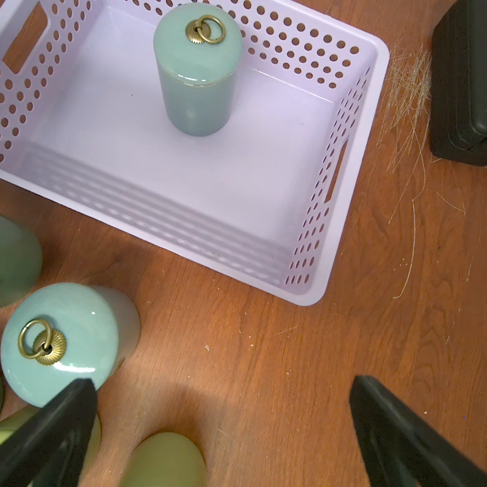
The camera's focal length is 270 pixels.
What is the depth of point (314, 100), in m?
0.336
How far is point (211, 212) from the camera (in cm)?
30.2
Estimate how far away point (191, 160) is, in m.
0.311
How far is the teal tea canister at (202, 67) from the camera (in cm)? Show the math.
Physical size ≈ 7.2 cm
Edge pixels: (159, 76), (239, 61)
Size in pixels = √((239 - 159)² + (76 - 61)²) = 81 px
Distance from the camera = focal length · physical size / size in pixels = 270 · 7.2 / 81 = 24.0 cm
